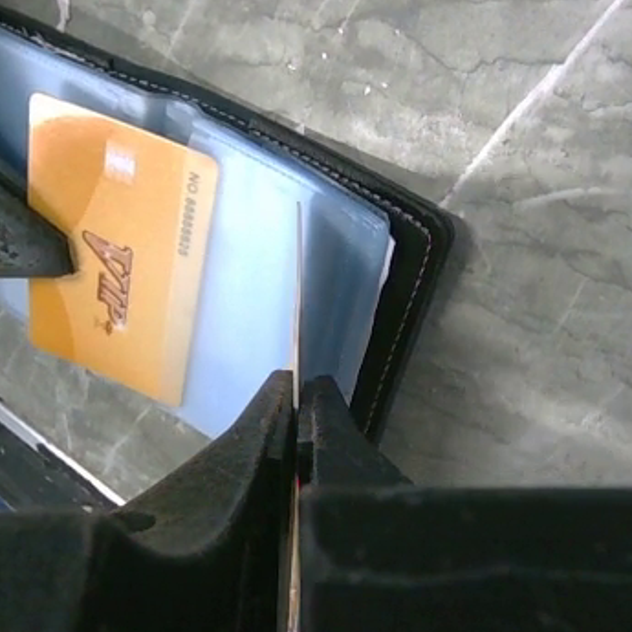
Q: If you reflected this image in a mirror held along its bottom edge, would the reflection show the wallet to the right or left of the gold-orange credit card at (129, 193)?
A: right
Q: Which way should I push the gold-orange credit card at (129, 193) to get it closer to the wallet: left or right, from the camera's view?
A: right
